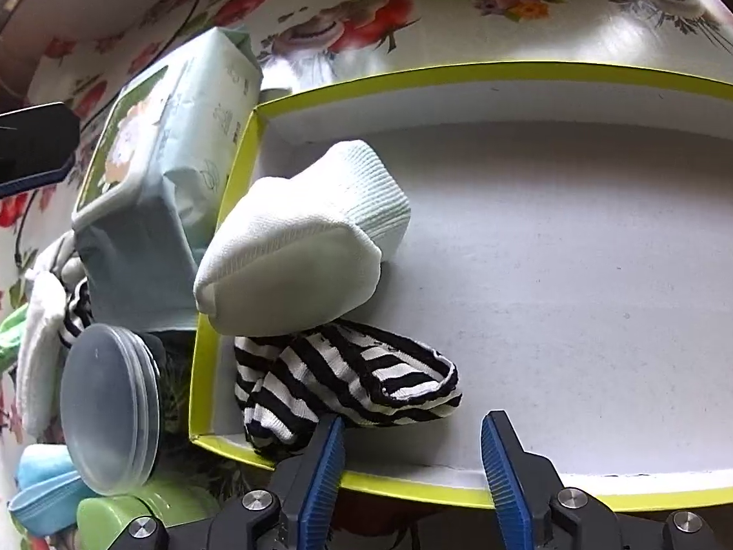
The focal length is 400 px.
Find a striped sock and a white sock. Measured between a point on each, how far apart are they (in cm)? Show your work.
Striped sock: pixel (347, 379), depth ≈ 11.3 cm
White sock: pixel (302, 244), depth ≈ 10.3 cm
Offset across the image ≈ 3.9 cm
Depth offset = 11.3 - 10.3 = 1.0 cm
Straight-line distance = √(offset across the image² + depth offset²) = √(3.9² + 1.0²) = 4.0 cm
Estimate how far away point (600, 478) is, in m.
0.122
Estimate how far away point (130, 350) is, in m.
0.120
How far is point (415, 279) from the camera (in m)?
0.155
